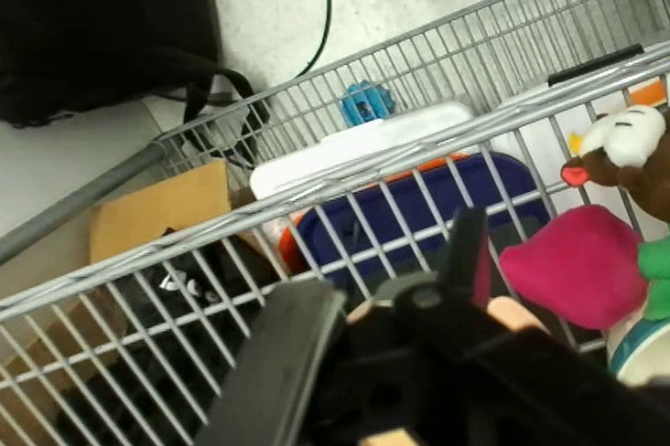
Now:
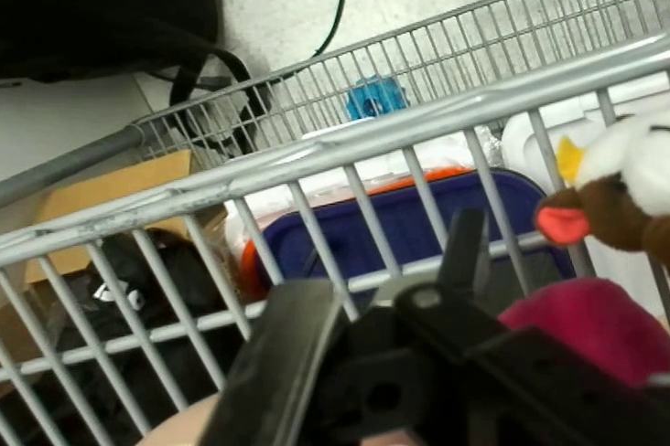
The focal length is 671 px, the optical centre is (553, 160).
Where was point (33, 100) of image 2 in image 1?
[67, 127]
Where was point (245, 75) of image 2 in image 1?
[249, 90]
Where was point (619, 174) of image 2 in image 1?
[602, 147]
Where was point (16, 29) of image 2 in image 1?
[72, 70]
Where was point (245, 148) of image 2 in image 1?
[247, 156]
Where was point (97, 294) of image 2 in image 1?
[162, 285]
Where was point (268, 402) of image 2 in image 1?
on the gripper
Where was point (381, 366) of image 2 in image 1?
on the gripper
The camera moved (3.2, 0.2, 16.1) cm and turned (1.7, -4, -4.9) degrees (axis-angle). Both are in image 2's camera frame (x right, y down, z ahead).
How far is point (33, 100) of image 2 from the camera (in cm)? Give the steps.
Match in image 1: (67, 127)
Lens distortion: small
Without the rotation = (67, 127) rotated by (-1.7, 4, 4.9) degrees = (139, 110)
Parallax in x = 139 − 33 = 106 px
Pixels from centre = 139 − 553 = -414 px
Depth = (focal length × move right − pixels from centre × move ahead) ÷ parallax = (671 × 3.2 − (-414) × 16.1) ÷ 106 = (2147.2 − (-6665.4)) ÷ 106 = 8812.6 ÷ 106 = 83.1 cm
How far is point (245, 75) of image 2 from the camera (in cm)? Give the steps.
Match in image 1: (249, 90)
Lens distortion: small
Without the rotation = (249, 90) rotated by (-1.7, 4, 4.9) degrees = (311, 89)
Parallax in x = 311 − 245 = 66 px
Pixels from centre = 311 − 553 = -242 px
Depth = (focal length × move right − pixels from centre × move ahead) ÷ parallax = (671 × 3.2 − (-242) × 16.1) ÷ 66 = (2147.2 − (-3896.2)) ÷ 66 = 6043.4 ÷ 66 = 91.6 cm
